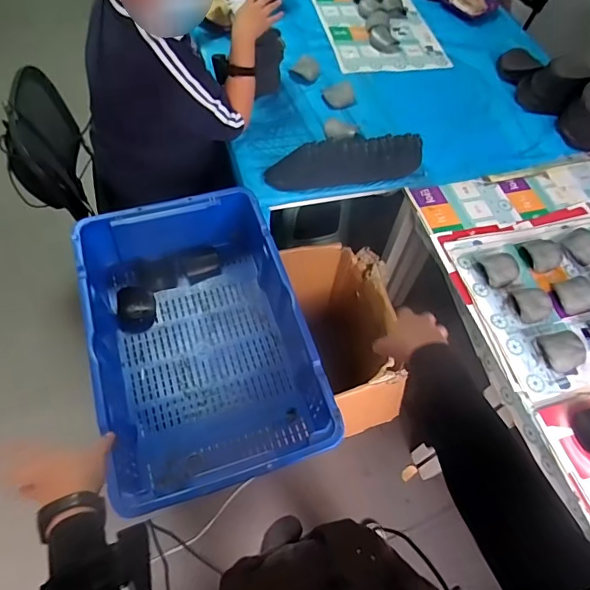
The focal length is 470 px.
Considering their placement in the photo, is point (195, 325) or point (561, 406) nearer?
point (561, 406)

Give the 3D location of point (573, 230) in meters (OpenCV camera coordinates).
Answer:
(0.745, -0.172, 1.256)

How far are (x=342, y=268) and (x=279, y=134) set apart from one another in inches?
16.83

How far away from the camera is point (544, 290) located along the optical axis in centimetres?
106.7

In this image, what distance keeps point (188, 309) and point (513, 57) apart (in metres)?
1.515

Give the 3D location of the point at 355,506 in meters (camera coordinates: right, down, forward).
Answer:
(0.199, 0.698, 1.551)

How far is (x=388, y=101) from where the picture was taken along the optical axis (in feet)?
5.098

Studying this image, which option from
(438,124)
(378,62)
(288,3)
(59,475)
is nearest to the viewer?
(59,475)

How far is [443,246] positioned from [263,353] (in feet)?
1.698

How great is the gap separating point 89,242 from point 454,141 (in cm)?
108.9

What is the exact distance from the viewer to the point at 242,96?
1255 millimetres

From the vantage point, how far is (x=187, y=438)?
100.7 centimetres

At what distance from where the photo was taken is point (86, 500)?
1.651ft

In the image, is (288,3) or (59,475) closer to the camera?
(59,475)

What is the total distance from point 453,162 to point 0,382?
5.742 ft

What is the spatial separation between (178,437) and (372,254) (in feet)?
2.367

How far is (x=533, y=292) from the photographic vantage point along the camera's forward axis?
107.2 cm

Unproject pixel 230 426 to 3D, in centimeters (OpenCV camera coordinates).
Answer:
(-14.1, 28.9, 103.0)

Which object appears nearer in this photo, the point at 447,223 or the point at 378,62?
the point at 447,223

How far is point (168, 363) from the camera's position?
1098 mm

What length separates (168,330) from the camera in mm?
1142

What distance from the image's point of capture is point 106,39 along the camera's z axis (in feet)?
3.778

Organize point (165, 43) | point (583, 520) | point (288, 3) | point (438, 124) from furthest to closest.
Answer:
1. point (288, 3)
2. point (438, 124)
3. point (165, 43)
4. point (583, 520)
